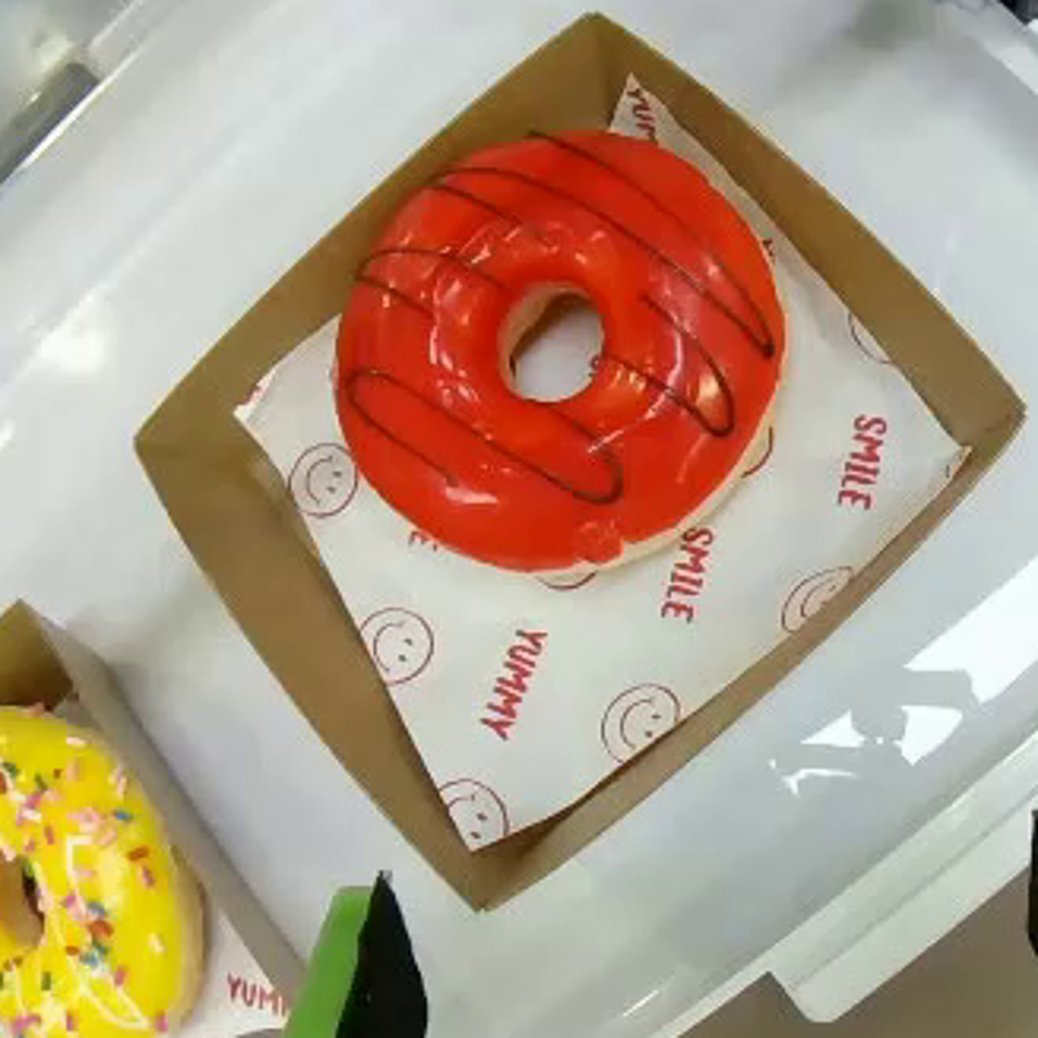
(1) How wide do my fingers need to spread to hold the red-iced donut located at (523, 482) (m)? Tell me briefly.
Solution: Around 0.089 m, I'd say.
